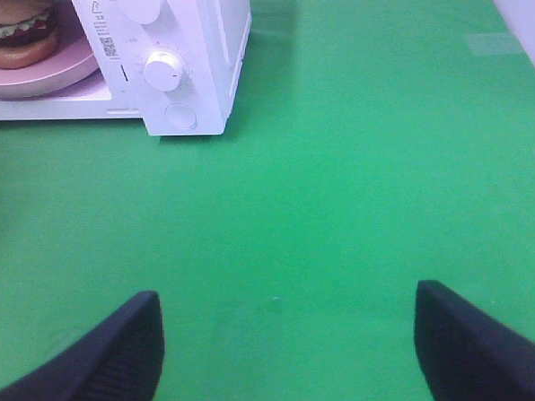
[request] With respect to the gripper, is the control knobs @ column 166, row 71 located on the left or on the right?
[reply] That's left.
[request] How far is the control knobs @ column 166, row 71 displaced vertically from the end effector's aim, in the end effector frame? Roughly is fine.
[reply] That's 31 millimeters up, gripper frame.
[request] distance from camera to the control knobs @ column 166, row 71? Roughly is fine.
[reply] Estimated at 450 millimeters.
